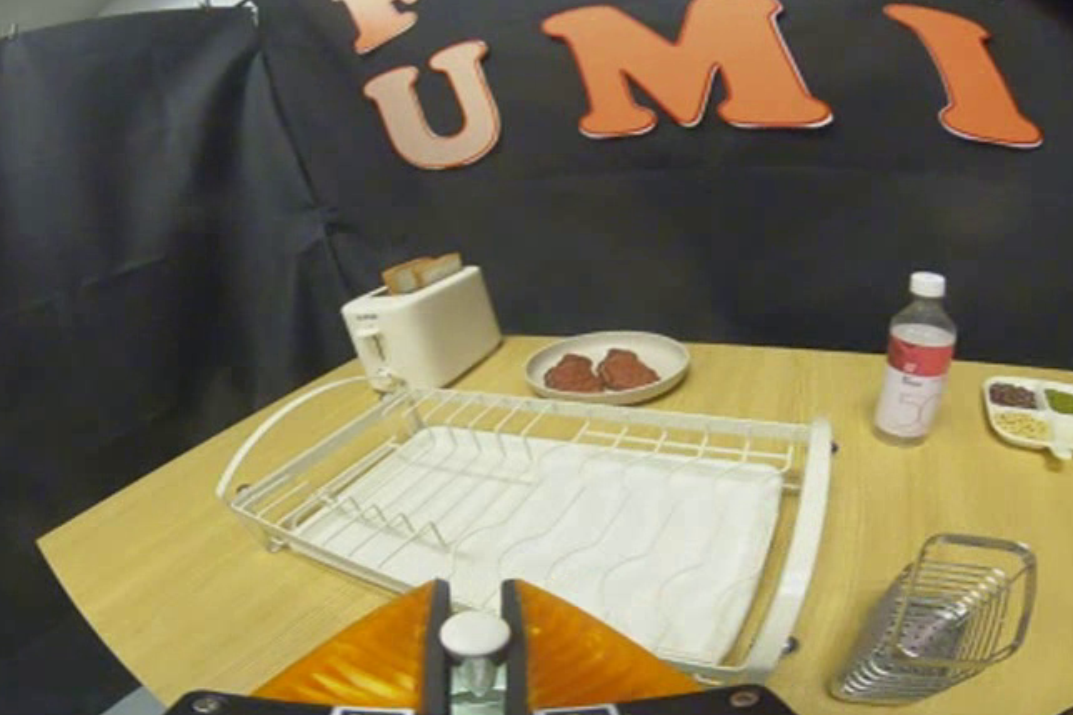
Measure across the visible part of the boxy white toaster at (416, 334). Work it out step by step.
Actual span: about 19.3 cm
Opposite edges: (357, 353), (493, 312)
Apparent span = sqrt((493 - 357)^2 + (353 - 312)^2) = 142 px
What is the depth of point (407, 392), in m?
0.605
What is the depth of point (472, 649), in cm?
11.0
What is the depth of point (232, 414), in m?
0.997
